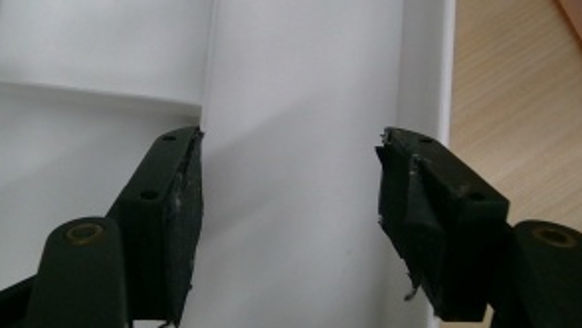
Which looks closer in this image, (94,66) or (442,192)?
(442,192)

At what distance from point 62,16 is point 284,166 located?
100mm

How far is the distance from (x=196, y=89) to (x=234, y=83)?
0.048 ft

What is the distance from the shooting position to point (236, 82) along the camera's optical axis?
6.39 inches

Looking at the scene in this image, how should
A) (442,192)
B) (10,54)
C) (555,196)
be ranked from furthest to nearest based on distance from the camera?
1. (555,196)
2. (10,54)
3. (442,192)

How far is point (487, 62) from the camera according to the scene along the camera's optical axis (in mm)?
180

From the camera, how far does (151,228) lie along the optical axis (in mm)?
74

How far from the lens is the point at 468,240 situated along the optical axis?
0.077 metres

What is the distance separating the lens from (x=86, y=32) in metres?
0.152

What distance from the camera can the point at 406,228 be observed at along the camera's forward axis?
0.292 feet

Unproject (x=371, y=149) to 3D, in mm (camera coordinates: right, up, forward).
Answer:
(31, 6, 173)

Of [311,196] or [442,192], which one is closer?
[442,192]

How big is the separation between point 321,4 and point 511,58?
0.083 metres

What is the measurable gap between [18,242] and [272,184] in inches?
3.65

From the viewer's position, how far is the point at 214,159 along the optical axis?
16.0cm

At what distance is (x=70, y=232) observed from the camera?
0.070 meters

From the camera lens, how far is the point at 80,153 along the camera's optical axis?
0.494ft

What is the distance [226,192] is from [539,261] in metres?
0.111

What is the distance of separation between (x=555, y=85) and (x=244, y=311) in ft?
0.516

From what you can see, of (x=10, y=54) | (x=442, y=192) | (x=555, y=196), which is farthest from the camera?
(x=555, y=196)

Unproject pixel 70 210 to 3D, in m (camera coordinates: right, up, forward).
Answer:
(-0.079, -0.017, 0.149)

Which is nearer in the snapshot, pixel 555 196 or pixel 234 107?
pixel 234 107

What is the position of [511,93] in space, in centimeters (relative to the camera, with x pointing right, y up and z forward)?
(9.0, 2.9, 18.2)
